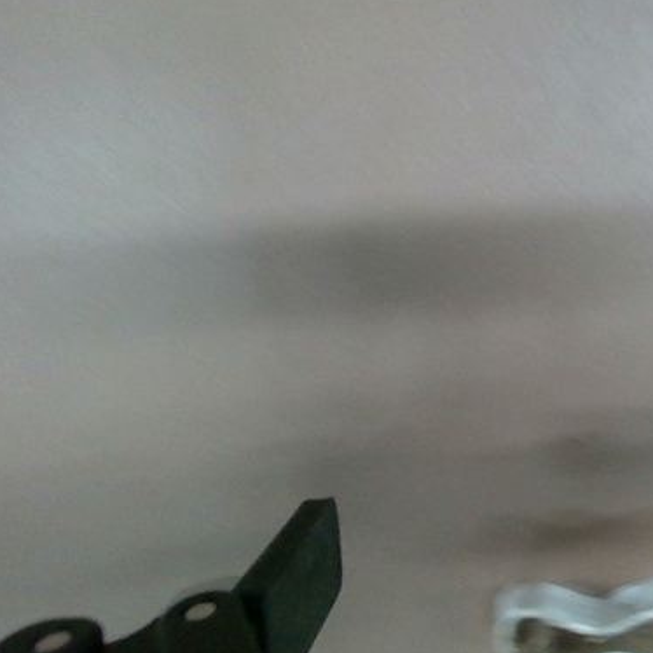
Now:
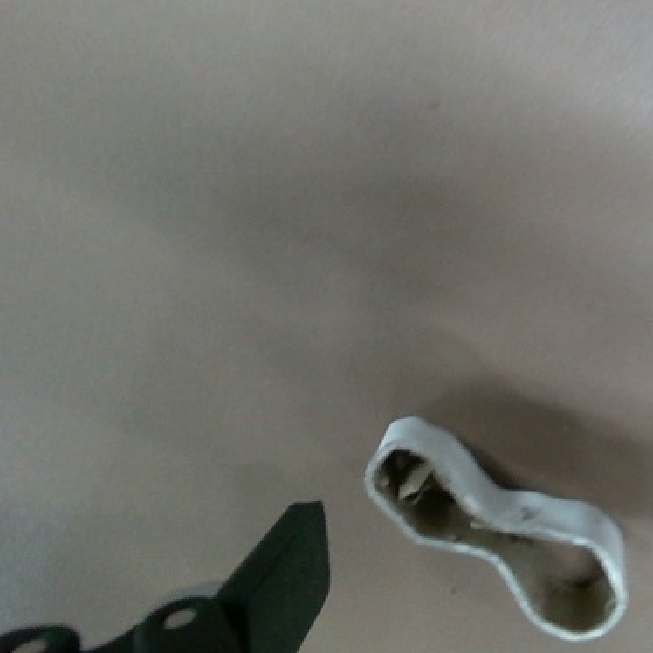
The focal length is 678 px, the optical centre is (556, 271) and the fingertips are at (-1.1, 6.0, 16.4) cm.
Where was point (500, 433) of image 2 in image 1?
[582, 554]
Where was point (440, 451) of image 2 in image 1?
[544, 603]
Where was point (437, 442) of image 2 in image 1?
[539, 598]
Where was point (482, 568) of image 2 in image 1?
out of view
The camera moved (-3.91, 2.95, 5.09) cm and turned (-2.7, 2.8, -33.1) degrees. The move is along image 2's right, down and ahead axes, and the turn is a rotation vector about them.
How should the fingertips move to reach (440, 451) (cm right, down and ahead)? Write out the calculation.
In image 1: (544, 603)
Lens distortion: small
Corrected for the turn = (544, 603) rotated by (2.7, -2.8, 33.1) degrees = (345, 500)
Shift in x = 345 − 440 = -95 px
Pixels from centre = 345 − 556 = -211 px
Depth = (focal length × move right − pixels from centre × move ahead) / shift = (678 × (-3.91) − (-211) × 5.09) / (-95) = (-2650.98 − (-1073.99)) / (-95) = -1576.99 / (-95) = 16.6 cm
Right of the camera = (x − centre x) × depth / focal length = (440 − 556) × 16.6 / 678 = -2.8 cm
Down from the camera = (y − centre y) × depth / focal length = (451 − 271) × 16.6 / 678 = 4.4 cm
Offset = (right, down, depth) − fingertips = (-2.8, 4.4, 16.6) − (-1.1, 6.0, 16.4) = (-1.7, -1.6, 0.2) cm
Between the fingers? maybe
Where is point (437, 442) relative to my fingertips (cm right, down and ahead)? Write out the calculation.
In image 1: (539, 598)
Lens distortion: small
Corrected for the turn = (539, 598) rotated by (2.7, -2.8, 33.1) degrees = (343, 493)
Shift in x = 343 − 437 = -94 px
Pixels from centre = 343 − 556 = -213 px
Depth = (focal length × move right − pixels from centre × move ahead) / shift = (678 × (-3.91) − (-213) × 5.09) / (-94) = (-2650.98 − (-1084.17)) / (-94) = -1566.81 / (-94) = 16.7 cm
Right of the camera = (x − centre x) × depth / focal length = (437 − 556) × 16.7 / 678 = -2.9 cm
Down from the camera = (y − centre y) × depth / focal length = (442 − 271) × 16.7 / 678 = 4.2 cm
Offset = (right, down, depth) − fingertips = (-2.9, 4.2, 16.7) − (-1.1, 6.0, 16.4) = (-1.8, -1.8, 0.3) cm
Between the fingers? maybe
